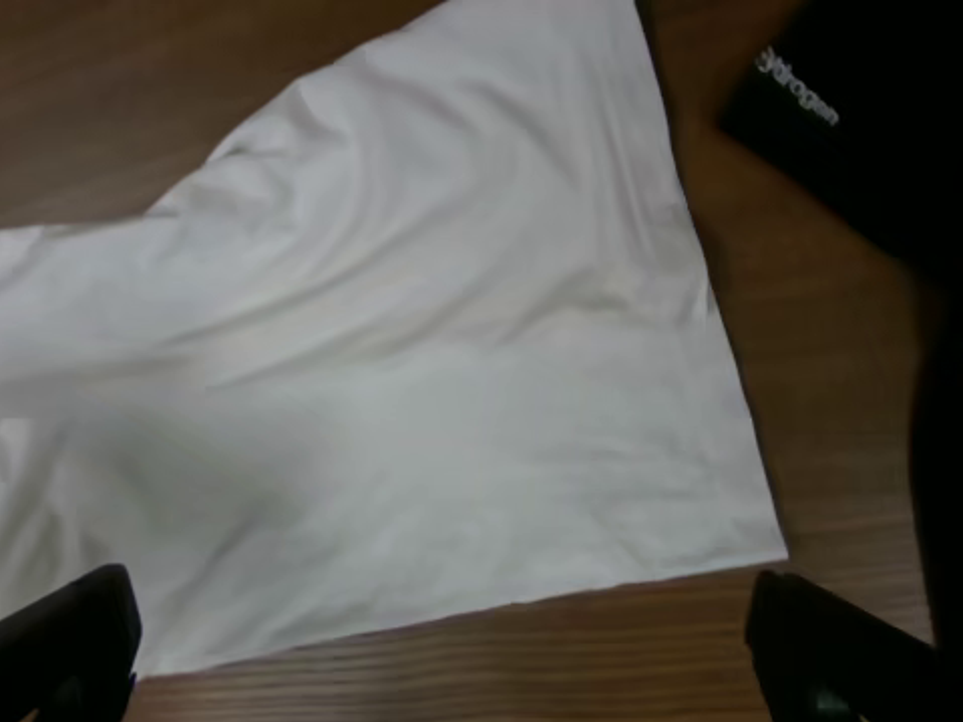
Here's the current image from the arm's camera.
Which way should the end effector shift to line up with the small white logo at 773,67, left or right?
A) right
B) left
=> A
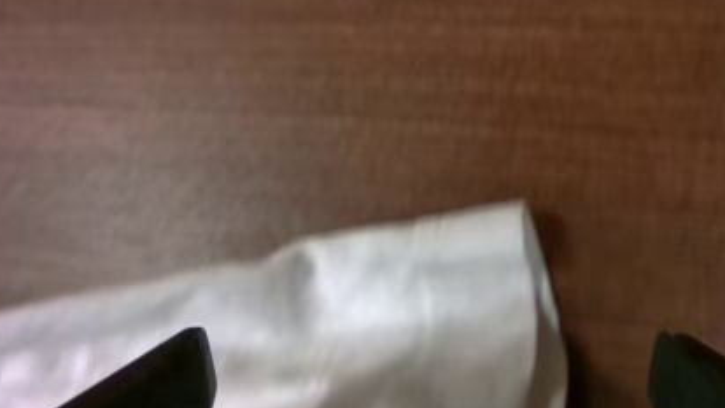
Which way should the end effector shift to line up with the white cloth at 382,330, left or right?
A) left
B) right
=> A
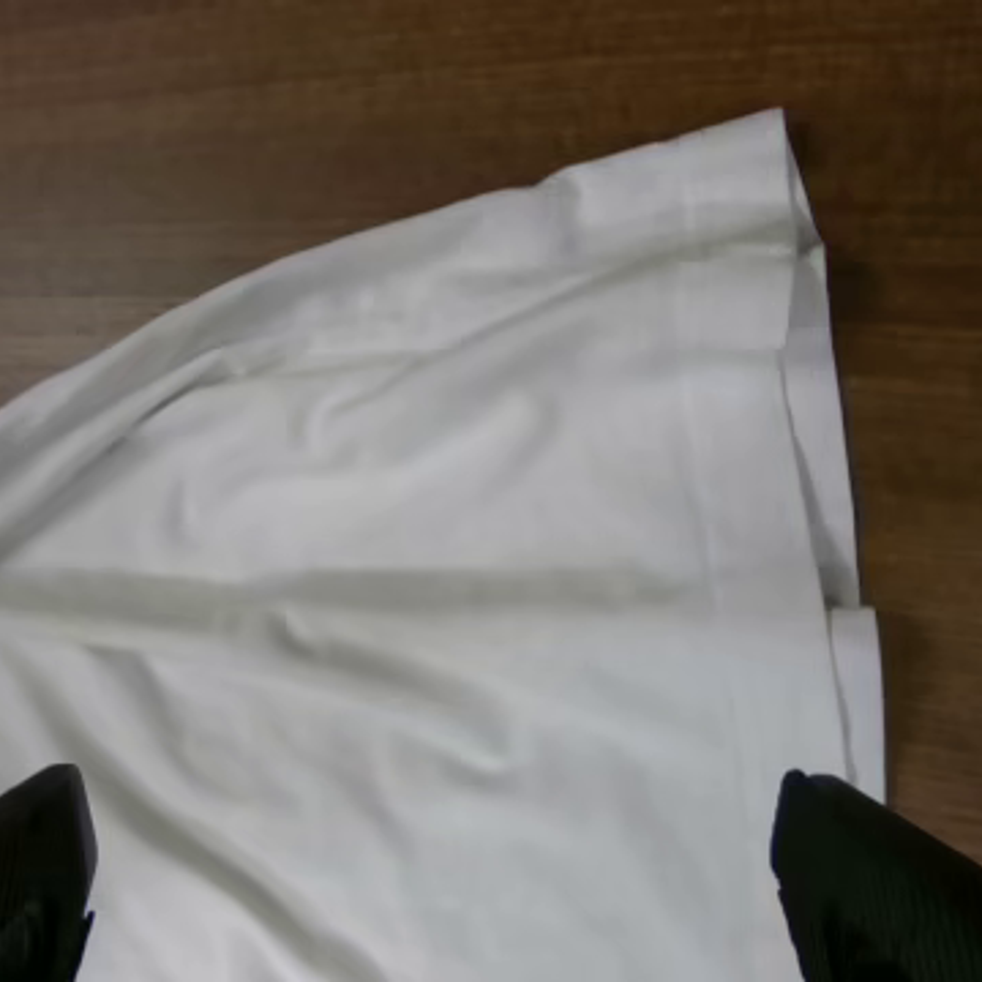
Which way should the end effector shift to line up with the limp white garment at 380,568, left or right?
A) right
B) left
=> B
